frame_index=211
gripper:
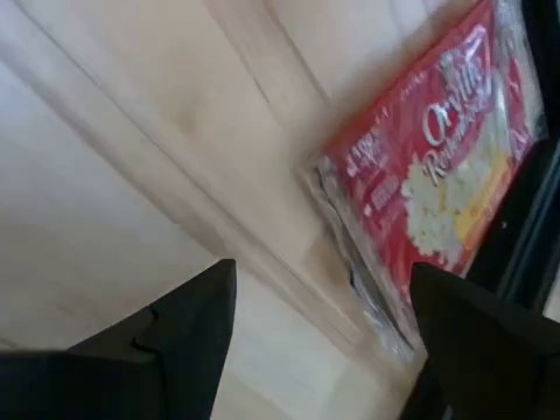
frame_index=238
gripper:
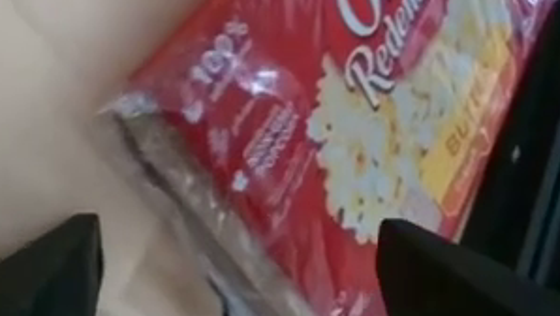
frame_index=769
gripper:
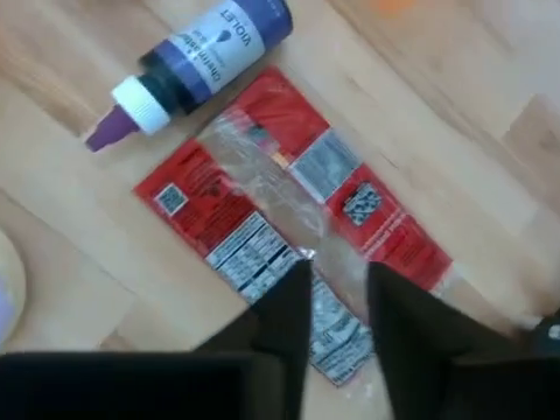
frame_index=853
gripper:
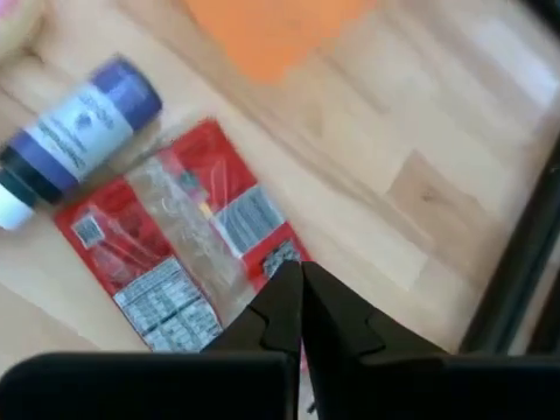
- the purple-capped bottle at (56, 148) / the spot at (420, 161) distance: 9.1 in
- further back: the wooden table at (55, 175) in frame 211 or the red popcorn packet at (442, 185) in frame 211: the red popcorn packet
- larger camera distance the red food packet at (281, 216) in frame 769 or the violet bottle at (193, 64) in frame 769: the red food packet
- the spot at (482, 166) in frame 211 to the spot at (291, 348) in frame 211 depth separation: 2.4 in
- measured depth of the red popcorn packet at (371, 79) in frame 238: 6.0 in
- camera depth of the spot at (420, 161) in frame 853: 10.9 in
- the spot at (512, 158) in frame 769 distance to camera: 9.4 in
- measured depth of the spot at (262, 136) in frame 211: 4.9 in
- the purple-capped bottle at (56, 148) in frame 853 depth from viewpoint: 6.7 in
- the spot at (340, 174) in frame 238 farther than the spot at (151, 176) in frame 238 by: 1.1 in
